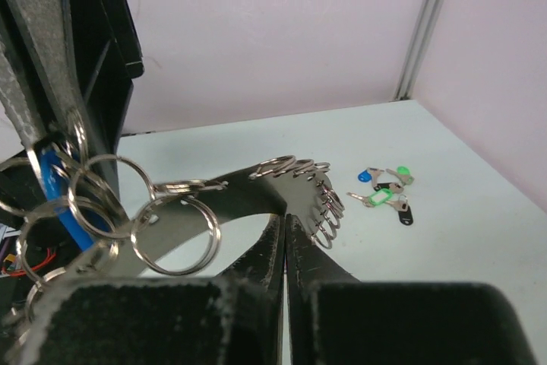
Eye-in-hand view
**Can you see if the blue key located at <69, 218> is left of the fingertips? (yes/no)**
Yes.

